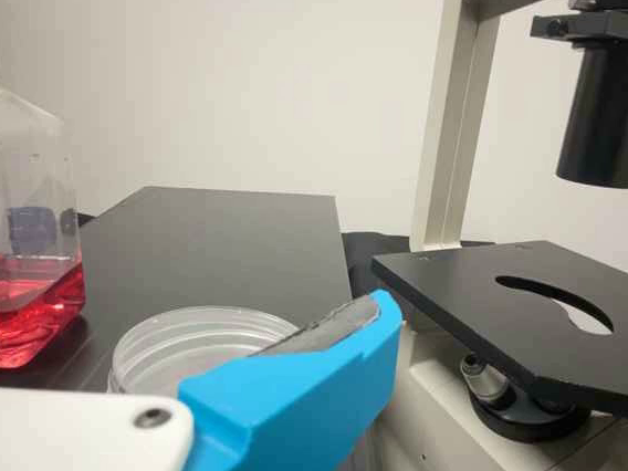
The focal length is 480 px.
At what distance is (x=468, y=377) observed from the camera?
298 millimetres

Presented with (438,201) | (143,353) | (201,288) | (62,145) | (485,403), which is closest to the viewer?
(143,353)

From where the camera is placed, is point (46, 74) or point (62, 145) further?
point (46, 74)

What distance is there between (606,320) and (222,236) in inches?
12.74

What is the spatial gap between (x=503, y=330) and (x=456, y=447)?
0.12 m

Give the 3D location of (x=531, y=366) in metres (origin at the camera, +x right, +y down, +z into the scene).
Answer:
(0.105, 0.063, 0.230)

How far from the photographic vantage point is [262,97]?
3.389 feet

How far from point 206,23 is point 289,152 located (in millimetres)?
302

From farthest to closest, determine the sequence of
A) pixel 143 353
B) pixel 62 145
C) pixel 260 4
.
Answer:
1. pixel 260 4
2. pixel 62 145
3. pixel 143 353

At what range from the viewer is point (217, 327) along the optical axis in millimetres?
270

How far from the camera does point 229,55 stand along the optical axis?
101.1 cm

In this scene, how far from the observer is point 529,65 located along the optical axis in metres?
0.93

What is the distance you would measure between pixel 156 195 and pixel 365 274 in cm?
33.0

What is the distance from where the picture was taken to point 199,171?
1.09m

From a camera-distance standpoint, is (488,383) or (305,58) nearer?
(488,383)

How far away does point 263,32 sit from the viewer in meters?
0.99

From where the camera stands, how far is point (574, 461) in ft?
0.92

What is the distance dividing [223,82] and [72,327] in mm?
828

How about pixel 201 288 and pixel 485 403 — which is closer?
pixel 485 403

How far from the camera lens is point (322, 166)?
3.517 feet

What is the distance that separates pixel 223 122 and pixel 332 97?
240 mm

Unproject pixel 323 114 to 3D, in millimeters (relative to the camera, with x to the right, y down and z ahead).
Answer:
(21, -260, 1036)

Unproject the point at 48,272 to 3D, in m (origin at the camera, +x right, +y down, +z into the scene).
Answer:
(-0.143, 0.020, 0.266)
